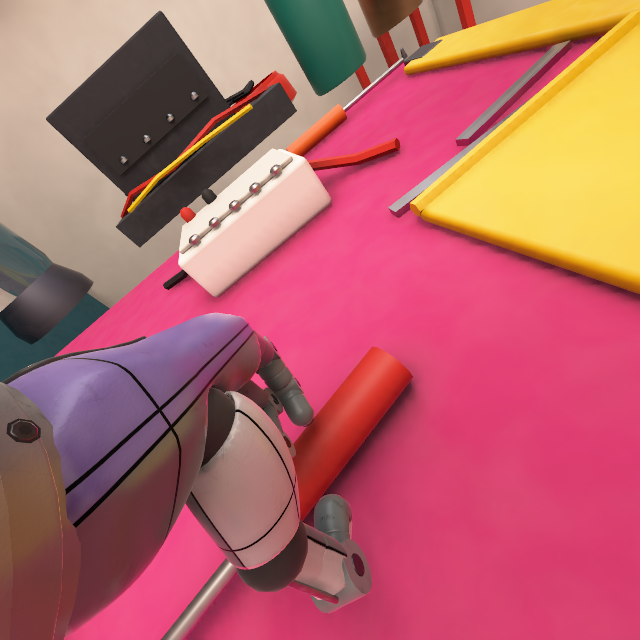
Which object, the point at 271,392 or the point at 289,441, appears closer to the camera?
the point at 289,441

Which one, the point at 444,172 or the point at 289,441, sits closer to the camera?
the point at 289,441

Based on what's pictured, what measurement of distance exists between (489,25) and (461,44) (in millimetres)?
42

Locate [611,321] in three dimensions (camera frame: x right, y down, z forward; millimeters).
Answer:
(148, 1, 168)

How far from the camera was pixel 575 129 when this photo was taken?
25.2cm

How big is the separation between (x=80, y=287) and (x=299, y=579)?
146.9 cm

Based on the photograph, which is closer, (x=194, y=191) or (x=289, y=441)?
(x=289, y=441)

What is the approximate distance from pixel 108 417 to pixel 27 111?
2672 mm

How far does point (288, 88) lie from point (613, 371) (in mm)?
1550

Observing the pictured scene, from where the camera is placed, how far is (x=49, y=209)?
209.9 cm

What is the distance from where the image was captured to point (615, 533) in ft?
0.40

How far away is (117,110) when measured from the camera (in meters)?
1.08

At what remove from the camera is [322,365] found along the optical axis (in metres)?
0.27

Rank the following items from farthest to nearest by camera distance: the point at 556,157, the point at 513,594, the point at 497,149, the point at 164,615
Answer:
the point at 497,149, the point at 556,157, the point at 164,615, the point at 513,594

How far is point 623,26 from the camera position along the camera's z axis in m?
0.29

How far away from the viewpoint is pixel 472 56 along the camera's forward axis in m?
0.49

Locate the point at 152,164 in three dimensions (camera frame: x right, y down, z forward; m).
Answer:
(-0.605, -0.562, 1.195)

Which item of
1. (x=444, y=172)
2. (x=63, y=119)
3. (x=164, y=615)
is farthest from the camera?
(x=63, y=119)

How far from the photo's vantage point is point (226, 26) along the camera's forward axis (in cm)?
192.0

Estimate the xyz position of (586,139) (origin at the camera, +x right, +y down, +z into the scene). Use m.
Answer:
(0.192, -0.130, 0.238)

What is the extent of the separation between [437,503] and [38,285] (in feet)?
4.78

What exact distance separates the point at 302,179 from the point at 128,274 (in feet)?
8.02

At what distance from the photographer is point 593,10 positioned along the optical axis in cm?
34.9
